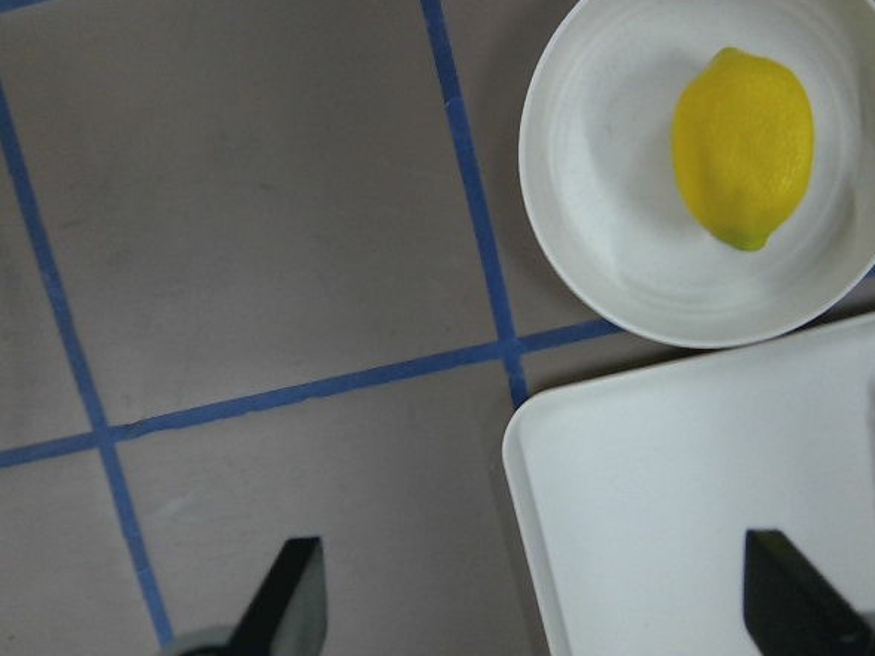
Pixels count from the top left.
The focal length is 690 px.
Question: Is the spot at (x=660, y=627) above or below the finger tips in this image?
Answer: below

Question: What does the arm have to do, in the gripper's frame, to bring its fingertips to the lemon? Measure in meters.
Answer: right: 0.104, then up: 0.123, then forward: 0.158

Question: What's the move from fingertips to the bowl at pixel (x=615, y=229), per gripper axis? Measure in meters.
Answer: right: 0.061, then up: 0.072, then forward: 0.217

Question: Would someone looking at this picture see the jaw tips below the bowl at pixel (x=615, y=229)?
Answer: yes

